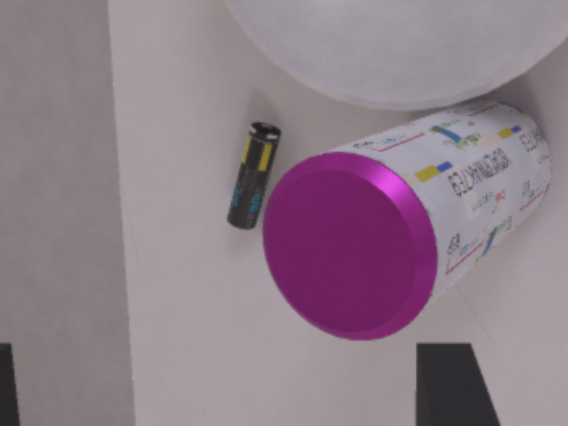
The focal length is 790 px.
Guess how far the battery at 254,175 is from the lens. roughly 36.7cm
From the camera, how far is the spot at pixel 533,380? roughly 33.2cm
Report the point-to-point distance between the battery at 254,175 and the can at 400,215. roughly 17.6cm
The spot at pixel 105,149 to the spot at pixel 388,281, how far? roughly 149.4cm
